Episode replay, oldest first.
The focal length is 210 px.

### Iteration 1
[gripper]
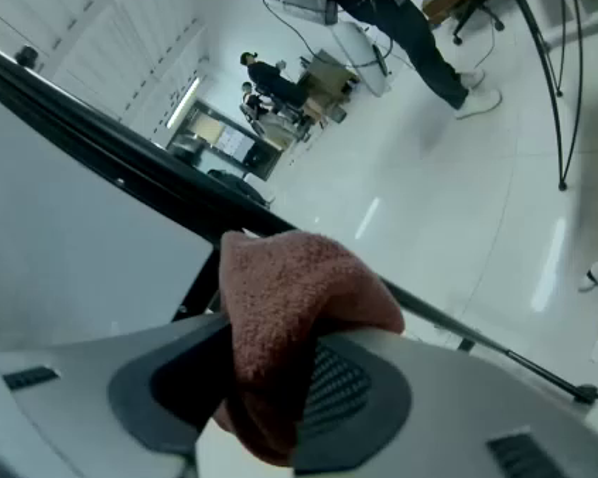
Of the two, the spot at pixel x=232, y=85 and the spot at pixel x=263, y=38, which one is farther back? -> The spot at pixel x=232, y=85.
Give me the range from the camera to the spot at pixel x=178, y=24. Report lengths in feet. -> 6.6 feet.
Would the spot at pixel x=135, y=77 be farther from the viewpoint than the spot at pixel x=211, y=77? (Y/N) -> N.

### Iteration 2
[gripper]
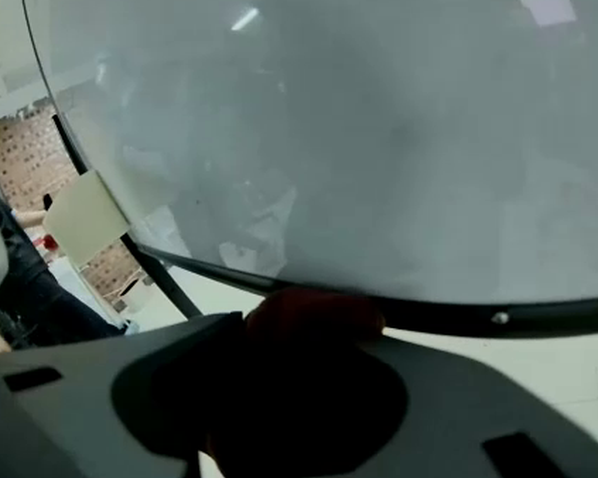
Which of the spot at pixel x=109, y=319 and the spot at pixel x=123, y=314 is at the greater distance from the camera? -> The spot at pixel x=123, y=314.
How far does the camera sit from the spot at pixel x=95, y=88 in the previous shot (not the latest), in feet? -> 4.6 feet.

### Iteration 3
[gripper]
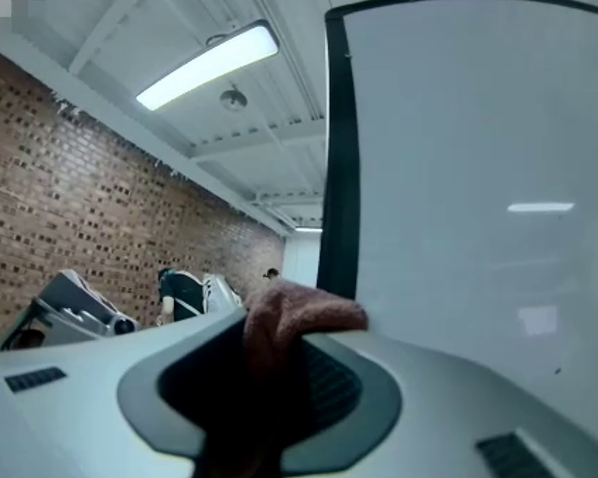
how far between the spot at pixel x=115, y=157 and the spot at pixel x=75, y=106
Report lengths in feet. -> 2.0 feet.

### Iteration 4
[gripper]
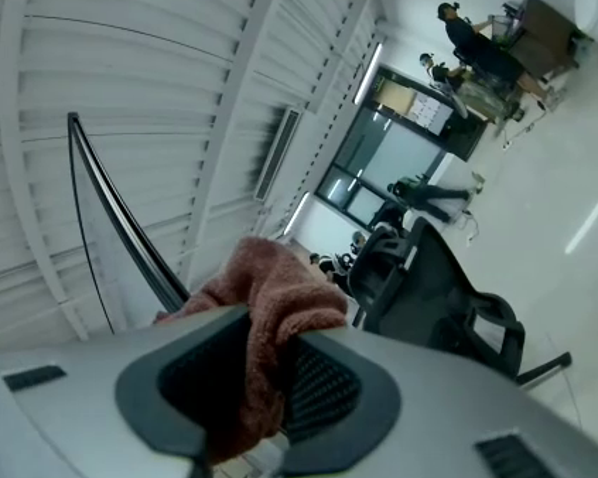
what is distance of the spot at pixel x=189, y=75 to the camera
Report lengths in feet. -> 4.0 feet.
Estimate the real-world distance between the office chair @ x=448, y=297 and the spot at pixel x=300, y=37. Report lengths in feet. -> 9.1 feet.
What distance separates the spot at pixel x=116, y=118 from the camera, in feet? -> 3.2 feet.
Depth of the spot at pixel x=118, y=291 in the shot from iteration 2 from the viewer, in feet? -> 6.0 feet.
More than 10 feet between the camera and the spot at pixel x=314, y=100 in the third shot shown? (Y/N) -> N.
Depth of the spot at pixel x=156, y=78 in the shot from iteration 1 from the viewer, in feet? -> 7.6 feet.
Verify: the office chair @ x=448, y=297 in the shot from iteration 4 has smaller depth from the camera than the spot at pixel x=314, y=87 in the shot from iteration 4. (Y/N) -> Y.
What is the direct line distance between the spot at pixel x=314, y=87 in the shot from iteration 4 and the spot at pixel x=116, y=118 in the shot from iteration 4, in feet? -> 9.2 feet.
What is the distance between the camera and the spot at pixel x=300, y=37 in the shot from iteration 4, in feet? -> 6.0 feet.
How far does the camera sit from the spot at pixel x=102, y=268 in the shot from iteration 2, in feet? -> 5.6 feet.
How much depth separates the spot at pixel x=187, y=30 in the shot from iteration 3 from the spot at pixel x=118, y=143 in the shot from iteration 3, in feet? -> 1.8 feet.
